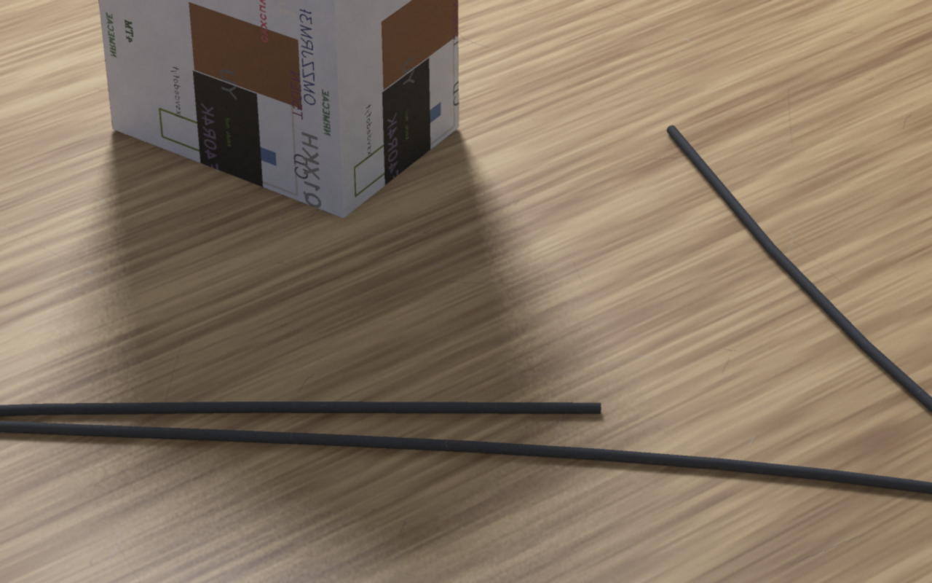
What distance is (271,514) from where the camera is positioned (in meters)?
0.59

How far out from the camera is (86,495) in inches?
23.64

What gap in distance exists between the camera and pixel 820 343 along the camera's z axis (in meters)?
0.65

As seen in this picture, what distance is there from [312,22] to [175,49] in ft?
0.19

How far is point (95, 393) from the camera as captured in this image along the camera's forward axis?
0.63m

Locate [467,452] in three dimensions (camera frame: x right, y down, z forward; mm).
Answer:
(0, 41, 612)

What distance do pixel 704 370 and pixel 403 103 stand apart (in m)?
0.13

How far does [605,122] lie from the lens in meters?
0.74

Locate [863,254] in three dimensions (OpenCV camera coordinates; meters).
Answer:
(0.114, -0.011, 0.684)

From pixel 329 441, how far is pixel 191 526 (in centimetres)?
4.5

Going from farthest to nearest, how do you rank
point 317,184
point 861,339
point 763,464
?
point 317,184, point 861,339, point 763,464

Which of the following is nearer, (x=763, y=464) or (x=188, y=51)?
(x=763, y=464)

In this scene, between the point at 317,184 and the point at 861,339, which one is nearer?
the point at 861,339

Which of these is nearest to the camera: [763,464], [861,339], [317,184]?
[763,464]

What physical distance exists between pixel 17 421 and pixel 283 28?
5.37 inches

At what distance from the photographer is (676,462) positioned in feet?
1.99

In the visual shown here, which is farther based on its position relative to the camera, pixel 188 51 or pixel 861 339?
pixel 188 51

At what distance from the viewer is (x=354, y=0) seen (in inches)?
26.21

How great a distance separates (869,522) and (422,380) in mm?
126

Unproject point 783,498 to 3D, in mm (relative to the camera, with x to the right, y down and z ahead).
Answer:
(80, 52, 598)

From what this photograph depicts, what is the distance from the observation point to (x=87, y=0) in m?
0.81

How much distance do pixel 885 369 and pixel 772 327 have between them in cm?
3.5

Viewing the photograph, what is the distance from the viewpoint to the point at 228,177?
71.9 centimetres
